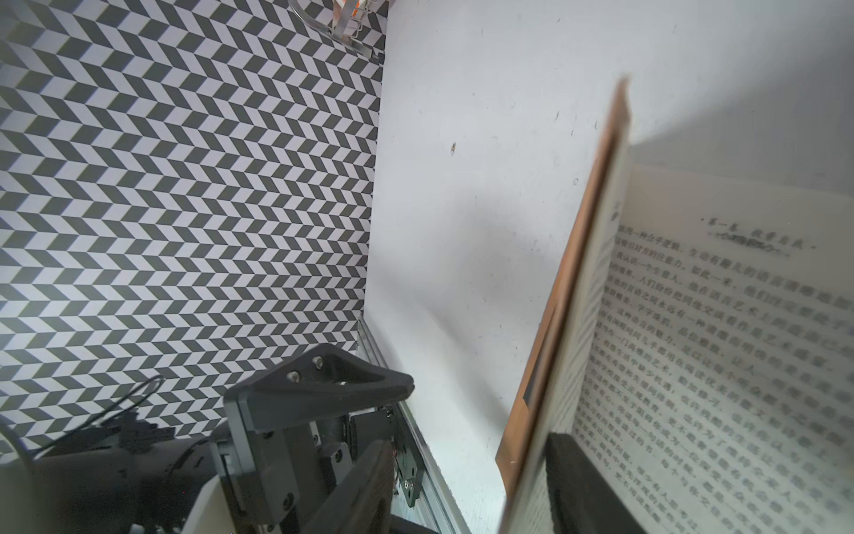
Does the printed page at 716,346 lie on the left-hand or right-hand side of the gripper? right
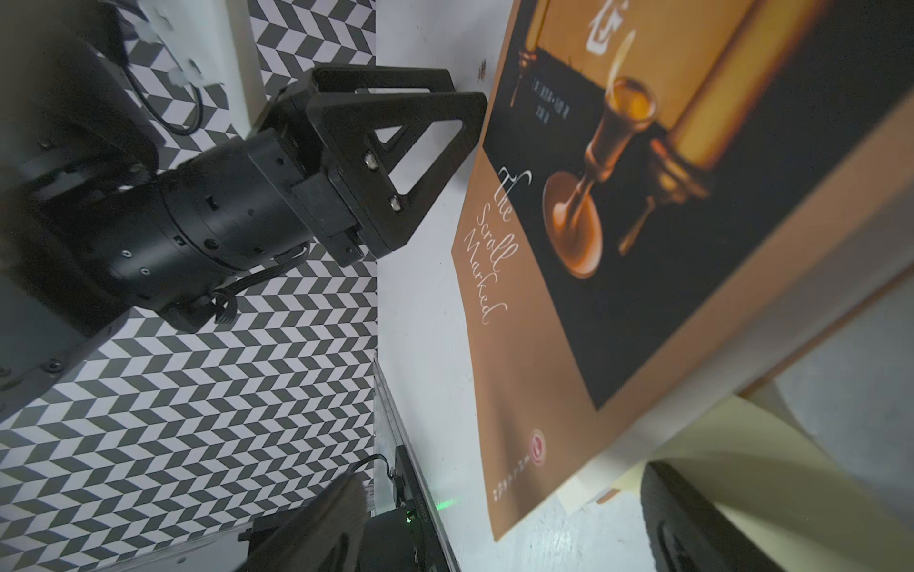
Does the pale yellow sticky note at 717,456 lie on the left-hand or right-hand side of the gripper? right
